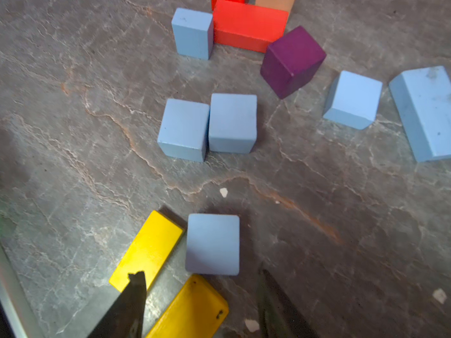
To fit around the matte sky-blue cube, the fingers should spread 0.030 m.
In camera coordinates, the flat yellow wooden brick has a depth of 0.125 m.
